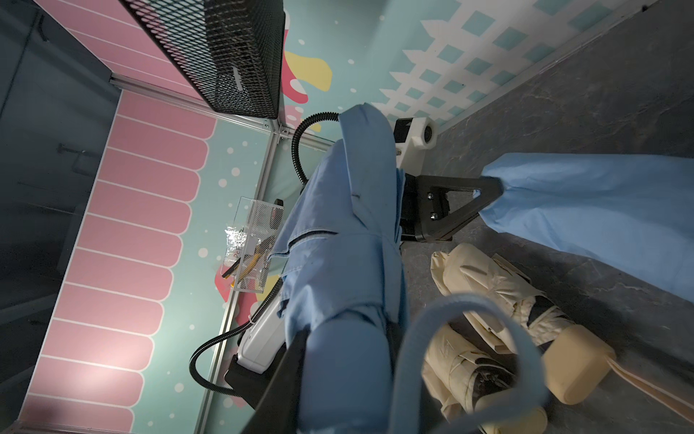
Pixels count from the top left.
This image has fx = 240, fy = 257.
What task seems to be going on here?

A gripper seems to be handling a folded blue umbrella.

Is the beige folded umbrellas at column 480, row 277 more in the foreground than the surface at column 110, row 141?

Yes

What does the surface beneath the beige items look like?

Dark grey, marble-like

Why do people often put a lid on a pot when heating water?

A lid keeps the heat in, so the water boils faster.

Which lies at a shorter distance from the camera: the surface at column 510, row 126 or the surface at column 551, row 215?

The surface at column 551, row 215

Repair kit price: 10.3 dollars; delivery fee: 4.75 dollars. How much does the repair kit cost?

The repair kit costs 10.3 dollars.

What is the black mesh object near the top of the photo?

A mesh basket

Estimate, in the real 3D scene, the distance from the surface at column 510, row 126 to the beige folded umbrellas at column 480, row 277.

21.6 cm

